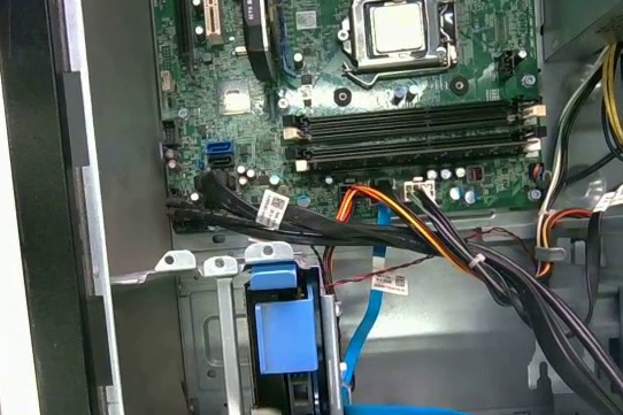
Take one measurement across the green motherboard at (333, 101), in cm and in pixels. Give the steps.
True size ≈ 22.1 cm
Endpoints: (161, 101), (504, 101)
Apparent size = 504 − 161 = 343 px
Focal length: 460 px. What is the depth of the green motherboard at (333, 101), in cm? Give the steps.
Depth = focal length × true size ÷ apparent size = 460 × 22.1 ÷ 343 = 29.6 cm
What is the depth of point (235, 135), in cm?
30.2
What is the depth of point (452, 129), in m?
0.289
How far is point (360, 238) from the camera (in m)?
0.247
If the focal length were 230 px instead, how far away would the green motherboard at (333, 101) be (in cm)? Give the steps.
Depth = focal length × true size ÷ apparent size = 230 × 22.1 ÷ 343 = 14.8 cm
